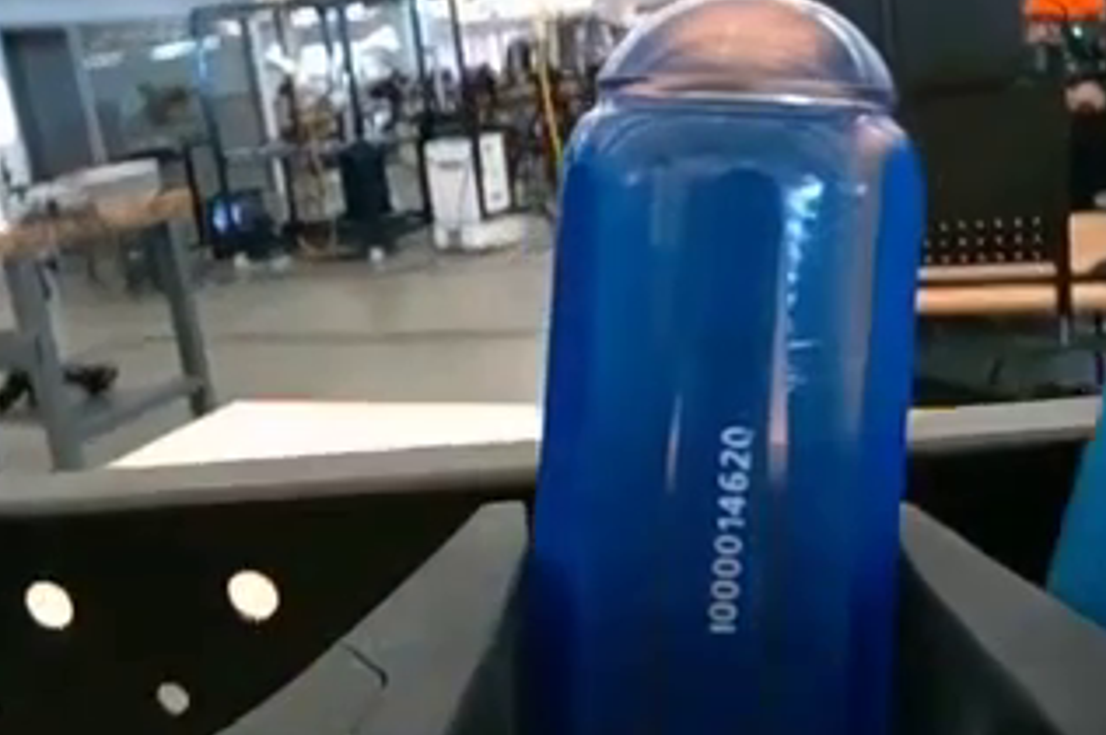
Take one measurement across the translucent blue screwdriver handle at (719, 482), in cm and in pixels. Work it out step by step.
Real span: about 2.8 cm
Opposite edges: (540, 470), (900, 496)
Apparent span = sqrt((900 - 540)^2 + (496 - 470)^2) = 361 px
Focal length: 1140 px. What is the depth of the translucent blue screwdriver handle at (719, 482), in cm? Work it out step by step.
Distance from the camera = focal length * real span / apparent span = 1140 * 2.8 / 361 = 8.8 cm
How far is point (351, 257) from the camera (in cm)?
551.6
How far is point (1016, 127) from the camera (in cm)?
211.8
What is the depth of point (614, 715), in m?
0.09
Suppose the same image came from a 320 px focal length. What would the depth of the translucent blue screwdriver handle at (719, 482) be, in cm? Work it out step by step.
Distance from the camera = focal length * real span / apparent span = 320 * 2.8 / 361 = 2.5 cm
